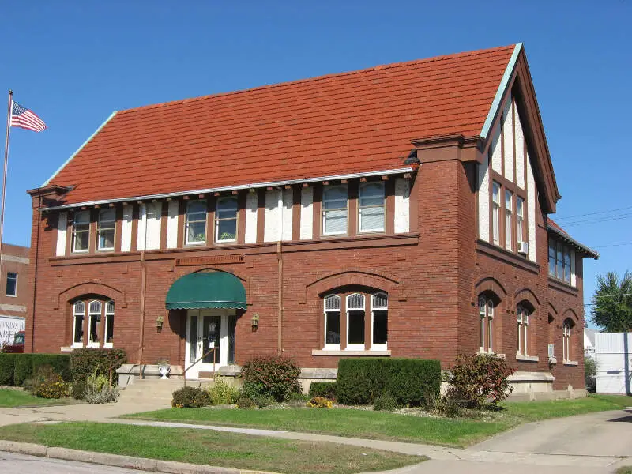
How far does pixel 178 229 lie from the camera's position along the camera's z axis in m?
27.7

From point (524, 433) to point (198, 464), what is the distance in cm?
854

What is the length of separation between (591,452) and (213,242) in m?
15.1

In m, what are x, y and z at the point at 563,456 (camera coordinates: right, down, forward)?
(4.62, 4.09, 14.99)

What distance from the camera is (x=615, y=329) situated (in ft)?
248

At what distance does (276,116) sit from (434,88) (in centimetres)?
593

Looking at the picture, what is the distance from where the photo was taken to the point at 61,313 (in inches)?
1163

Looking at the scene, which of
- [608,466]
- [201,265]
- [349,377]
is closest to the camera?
[608,466]

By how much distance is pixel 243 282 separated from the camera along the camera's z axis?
26.2 meters

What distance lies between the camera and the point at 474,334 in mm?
24016

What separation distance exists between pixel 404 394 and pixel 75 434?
912cm

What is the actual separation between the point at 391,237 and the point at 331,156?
3585mm

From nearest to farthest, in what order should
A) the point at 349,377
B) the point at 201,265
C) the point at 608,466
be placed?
the point at 608,466 → the point at 349,377 → the point at 201,265

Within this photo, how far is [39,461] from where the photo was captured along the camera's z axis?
13898 mm

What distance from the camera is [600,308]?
7694 centimetres

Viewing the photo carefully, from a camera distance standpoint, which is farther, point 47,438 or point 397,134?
point 397,134

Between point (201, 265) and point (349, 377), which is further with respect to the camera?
point (201, 265)

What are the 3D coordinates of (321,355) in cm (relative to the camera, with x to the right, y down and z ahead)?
(18, 363, 2456)

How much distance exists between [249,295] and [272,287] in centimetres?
88

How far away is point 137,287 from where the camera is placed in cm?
2803

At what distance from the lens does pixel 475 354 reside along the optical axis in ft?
74.9

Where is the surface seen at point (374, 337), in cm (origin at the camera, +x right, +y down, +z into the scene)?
(174, 302, 2414)
